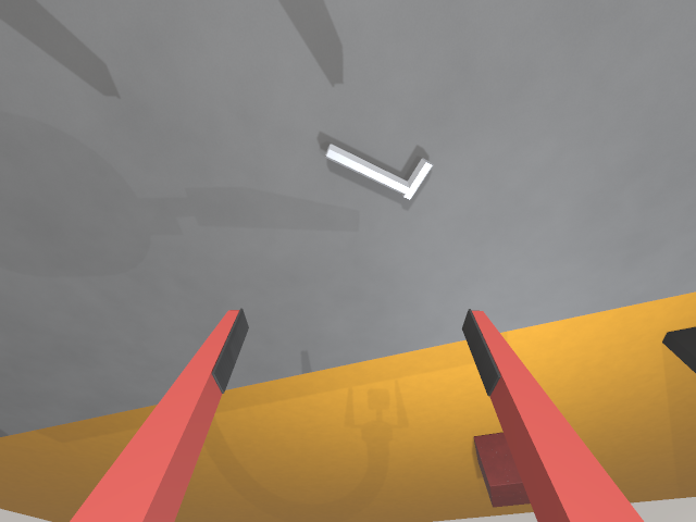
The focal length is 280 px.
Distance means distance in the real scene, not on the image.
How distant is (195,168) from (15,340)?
11.44 inches

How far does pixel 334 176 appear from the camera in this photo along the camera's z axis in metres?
0.187

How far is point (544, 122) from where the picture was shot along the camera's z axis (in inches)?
6.63

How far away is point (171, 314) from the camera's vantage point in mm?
264

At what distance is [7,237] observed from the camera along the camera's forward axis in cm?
21.2

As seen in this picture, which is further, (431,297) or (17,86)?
(431,297)

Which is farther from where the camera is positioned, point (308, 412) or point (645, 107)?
point (308, 412)

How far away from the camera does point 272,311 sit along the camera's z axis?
262 millimetres

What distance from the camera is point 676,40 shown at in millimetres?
146

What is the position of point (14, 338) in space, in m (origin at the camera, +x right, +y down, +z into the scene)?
(-0.331, 0.077, 0.282)

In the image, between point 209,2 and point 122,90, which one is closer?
point 209,2

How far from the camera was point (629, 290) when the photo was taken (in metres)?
0.251

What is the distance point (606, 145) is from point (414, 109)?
0.406ft

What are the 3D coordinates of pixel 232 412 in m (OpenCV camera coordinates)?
(-0.698, 0.915, 1.713)

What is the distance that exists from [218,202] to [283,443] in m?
2.245

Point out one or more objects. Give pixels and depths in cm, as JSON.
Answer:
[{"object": "hex key", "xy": [381, 173], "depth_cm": 17.8}]

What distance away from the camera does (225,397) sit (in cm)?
160.6

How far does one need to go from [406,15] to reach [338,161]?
0.251ft
